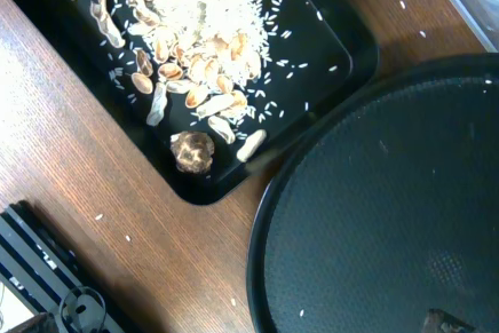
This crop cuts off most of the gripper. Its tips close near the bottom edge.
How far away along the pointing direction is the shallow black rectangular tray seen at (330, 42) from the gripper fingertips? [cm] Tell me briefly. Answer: Approx. 25.7 centimeters.
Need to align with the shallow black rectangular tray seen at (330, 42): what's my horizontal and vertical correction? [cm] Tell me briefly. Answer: 7.1 centimeters right and 5.5 centimeters up, roughly.
